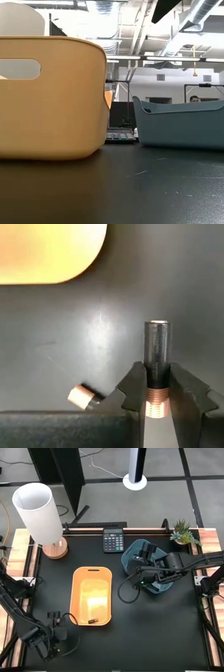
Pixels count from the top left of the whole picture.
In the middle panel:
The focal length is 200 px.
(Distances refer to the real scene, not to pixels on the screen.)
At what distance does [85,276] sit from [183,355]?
0.102 m

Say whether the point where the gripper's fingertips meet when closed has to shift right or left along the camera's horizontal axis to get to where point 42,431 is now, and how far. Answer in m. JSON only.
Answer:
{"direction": "left", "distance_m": 0.036}

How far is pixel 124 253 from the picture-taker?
161mm

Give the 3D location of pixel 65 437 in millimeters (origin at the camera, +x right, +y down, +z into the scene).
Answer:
(-8, 18, 37)

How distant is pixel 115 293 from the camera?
165 millimetres

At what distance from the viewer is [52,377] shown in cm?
18.0

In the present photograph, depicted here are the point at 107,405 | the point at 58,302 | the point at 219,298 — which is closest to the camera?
the point at 107,405

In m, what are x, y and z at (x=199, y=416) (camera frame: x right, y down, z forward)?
(0.026, 0.024, 0.057)

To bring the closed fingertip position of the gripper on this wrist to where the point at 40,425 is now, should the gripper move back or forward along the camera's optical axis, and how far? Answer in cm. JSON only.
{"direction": "back", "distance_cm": 7.1}

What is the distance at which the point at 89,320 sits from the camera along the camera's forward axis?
0.170m

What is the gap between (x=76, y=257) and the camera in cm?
16.6

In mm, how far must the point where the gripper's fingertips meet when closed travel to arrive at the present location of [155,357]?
19

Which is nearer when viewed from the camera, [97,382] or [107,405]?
[107,405]

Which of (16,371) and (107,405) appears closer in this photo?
(107,405)

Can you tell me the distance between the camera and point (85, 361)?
17.3 centimetres

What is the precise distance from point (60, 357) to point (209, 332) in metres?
0.124

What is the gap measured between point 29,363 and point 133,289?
0.360ft

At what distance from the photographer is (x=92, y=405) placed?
16.3 centimetres

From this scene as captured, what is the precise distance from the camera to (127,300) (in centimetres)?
16.3

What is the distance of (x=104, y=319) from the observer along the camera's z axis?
16.8 cm

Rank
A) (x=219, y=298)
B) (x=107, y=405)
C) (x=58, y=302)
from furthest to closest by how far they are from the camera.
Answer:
1. (x=58, y=302)
2. (x=219, y=298)
3. (x=107, y=405)

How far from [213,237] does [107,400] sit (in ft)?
0.484

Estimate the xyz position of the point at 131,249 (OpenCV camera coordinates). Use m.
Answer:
(0.015, -0.069, 0.160)

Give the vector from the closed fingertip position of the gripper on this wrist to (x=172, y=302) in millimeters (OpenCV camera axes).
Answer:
(24, -46, 47)

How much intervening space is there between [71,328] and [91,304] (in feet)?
0.087
